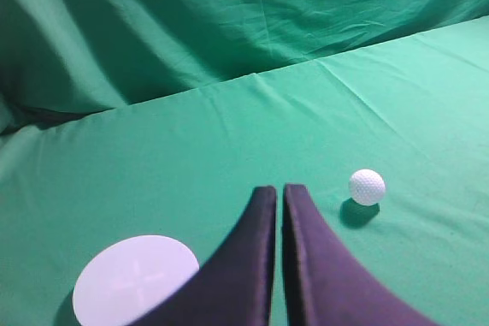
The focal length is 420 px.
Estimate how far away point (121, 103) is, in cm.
77.1
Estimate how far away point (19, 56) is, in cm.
65.6
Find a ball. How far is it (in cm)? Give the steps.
Position in the image: (368, 186)
Edges: (367, 169), (367, 205)
Span in pixels = 205 - 169 = 36 px
Actual span ≈ 3.9 cm
Depth = focal length · actual span / span in pixels = 420 · 3.9 / 36 = 45.5 cm
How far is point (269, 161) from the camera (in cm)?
57.2
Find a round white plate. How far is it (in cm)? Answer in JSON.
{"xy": [138, 272], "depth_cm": 42.5}
